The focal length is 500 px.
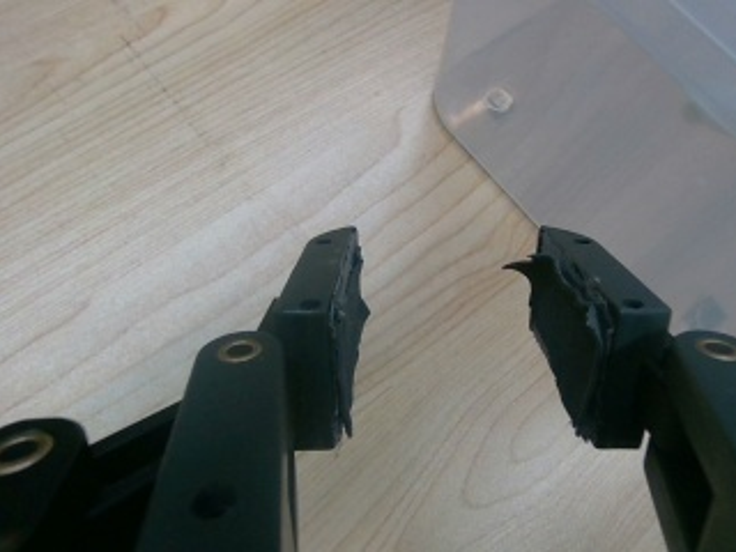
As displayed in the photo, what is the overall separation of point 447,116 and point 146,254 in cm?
12.4

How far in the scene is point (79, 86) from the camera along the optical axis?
7.91 inches

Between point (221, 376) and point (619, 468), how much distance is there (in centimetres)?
14.9

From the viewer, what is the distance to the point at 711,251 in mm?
129

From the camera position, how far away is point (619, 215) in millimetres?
150

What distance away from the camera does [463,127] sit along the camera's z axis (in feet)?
0.629

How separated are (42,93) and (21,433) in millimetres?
181

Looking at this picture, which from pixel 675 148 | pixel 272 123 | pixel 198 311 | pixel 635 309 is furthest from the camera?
pixel 272 123

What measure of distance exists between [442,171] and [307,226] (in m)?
0.058

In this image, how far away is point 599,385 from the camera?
79mm

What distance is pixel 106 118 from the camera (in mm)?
197

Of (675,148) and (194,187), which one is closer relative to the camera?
(675,148)

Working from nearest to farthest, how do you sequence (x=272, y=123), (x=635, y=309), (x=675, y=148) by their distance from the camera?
(x=635, y=309) < (x=675, y=148) < (x=272, y=123)

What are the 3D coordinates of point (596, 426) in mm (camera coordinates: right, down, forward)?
(39, 26, 81)

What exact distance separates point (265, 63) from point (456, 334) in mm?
135

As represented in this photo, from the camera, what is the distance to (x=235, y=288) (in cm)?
17.8

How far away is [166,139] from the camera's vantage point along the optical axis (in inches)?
7.68

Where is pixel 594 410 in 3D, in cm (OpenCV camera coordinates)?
(3.8, 2.3, 8.1)

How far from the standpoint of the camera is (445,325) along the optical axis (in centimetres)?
17.6

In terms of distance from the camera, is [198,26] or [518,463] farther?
[198,26]

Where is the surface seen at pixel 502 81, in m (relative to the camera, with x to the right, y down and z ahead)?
(0.044, -0.064, 0.159)

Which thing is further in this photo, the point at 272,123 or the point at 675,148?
the point at 272,123

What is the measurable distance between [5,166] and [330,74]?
0.407 ft
